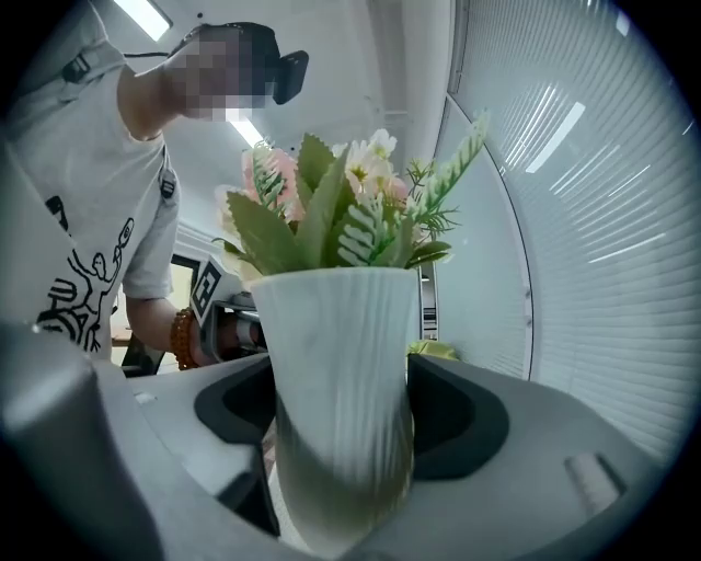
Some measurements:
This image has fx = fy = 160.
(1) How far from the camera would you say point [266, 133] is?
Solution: approx. 175 cm
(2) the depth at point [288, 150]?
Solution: approx. 209 cm
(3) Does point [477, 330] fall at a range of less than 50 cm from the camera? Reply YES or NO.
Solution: NO
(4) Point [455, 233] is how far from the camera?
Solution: approx. 101 cm
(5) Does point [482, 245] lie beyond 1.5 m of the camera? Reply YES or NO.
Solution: NO
